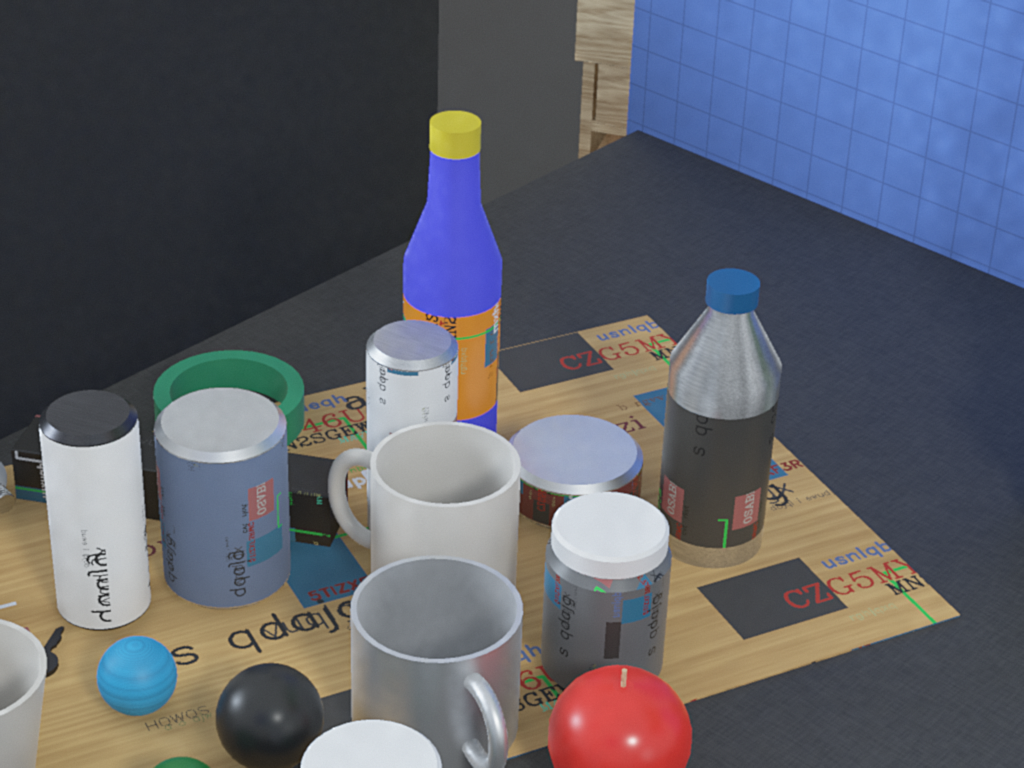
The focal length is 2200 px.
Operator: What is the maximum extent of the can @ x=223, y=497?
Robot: The span of the can @ x=223, y=497 along its longest direction is 0.127 m.
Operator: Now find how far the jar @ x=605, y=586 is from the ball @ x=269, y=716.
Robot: The distance of the ball @ x=269, y=716 from the jar @ x=605, y=586 is about 0.190 m.
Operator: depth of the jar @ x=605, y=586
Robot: The depth of the jar @ x=605, y=586 is 1.170 m.
